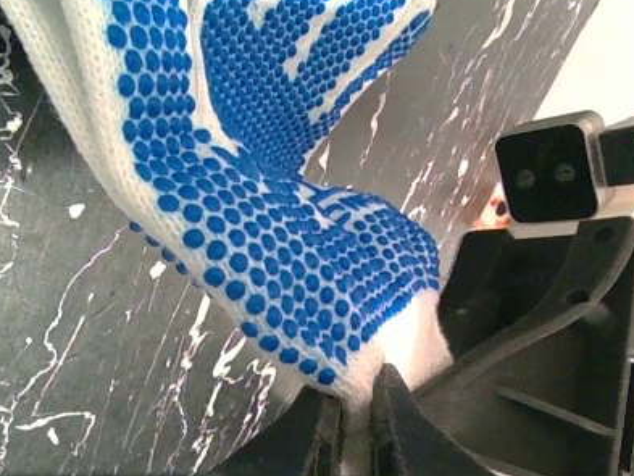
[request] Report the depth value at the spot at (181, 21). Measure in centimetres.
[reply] 10.7 cm
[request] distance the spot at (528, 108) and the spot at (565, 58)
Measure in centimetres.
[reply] 6.2 cm
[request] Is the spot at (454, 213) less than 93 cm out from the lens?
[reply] Yes
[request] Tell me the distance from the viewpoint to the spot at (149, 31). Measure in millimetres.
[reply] 102 mm
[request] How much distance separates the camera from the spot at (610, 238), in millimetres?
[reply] 214 mm
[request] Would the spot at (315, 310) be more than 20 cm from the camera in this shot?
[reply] No
